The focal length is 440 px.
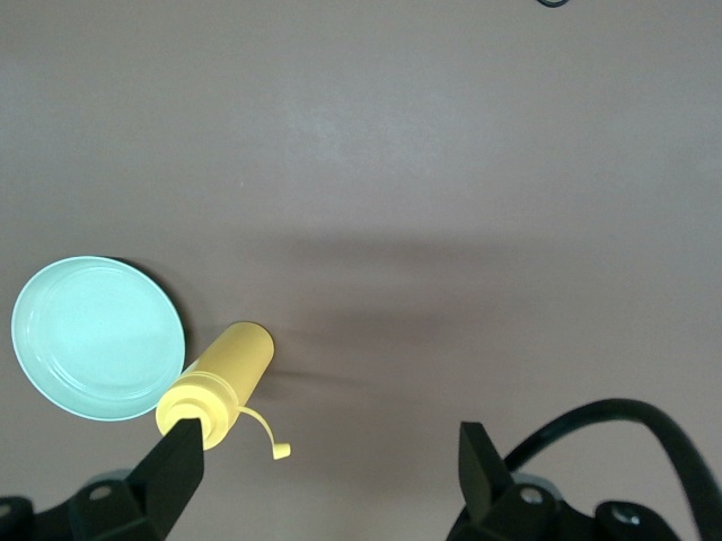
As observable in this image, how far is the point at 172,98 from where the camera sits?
18.17 inches

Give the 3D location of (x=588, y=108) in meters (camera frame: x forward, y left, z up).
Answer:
(0.453, -0.235, 0.172)

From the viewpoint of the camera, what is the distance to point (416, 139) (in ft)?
1.52

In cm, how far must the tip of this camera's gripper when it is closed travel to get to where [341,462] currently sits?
42.2

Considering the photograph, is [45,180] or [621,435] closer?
[45,180]

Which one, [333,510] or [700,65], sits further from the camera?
[333,510]

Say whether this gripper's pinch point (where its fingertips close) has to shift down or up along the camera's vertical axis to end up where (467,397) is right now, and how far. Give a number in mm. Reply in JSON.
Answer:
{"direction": "down", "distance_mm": 90}

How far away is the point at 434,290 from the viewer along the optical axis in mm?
496

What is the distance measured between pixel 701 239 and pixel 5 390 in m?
0.84

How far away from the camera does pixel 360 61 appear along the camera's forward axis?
449 mm

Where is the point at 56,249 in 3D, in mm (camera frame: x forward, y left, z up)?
(498, 354, 26)

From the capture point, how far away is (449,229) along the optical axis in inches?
18.98

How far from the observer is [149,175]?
479 mm

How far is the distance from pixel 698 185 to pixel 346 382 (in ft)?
1.47

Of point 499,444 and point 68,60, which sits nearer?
point 68,60

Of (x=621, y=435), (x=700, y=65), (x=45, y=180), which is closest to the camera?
(x=700, y=65)

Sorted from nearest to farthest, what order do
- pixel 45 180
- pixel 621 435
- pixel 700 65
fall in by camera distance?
1. pixel 700 65
2. pixel 45 180
3. pixel 621 435

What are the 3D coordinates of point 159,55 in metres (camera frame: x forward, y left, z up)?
(0.453, 0.214, 0.227)

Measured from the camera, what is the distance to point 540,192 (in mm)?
472

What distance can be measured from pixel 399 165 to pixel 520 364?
27.1cm

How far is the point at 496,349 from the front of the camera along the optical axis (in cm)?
51.0

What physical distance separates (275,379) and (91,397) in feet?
0.74

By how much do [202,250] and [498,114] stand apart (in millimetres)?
356

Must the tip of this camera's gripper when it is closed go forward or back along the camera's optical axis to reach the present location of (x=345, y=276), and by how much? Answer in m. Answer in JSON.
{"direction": "forward", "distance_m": 0.332}

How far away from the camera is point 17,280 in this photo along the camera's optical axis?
1.663ft

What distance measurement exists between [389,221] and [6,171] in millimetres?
431

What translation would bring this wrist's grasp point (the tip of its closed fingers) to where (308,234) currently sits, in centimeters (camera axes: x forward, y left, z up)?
(32.3, 5.1, 10.2)
